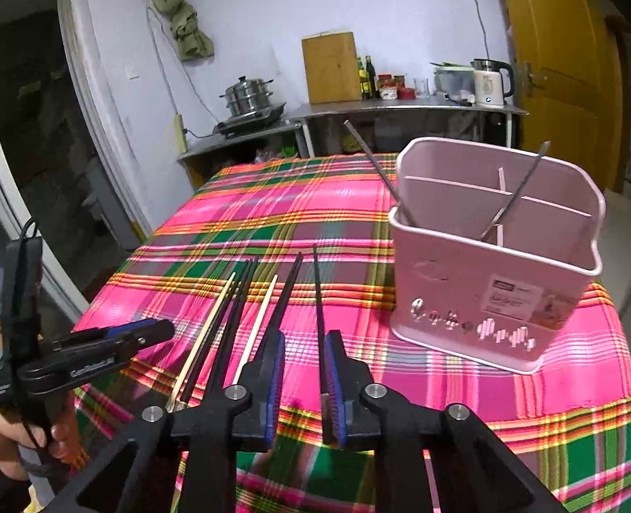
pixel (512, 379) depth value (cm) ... 15.8
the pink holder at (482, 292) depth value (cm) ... 15.0
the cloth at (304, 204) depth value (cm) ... 42.9
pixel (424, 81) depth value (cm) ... 121.6
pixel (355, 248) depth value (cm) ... 32.5
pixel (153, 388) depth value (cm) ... 21.6
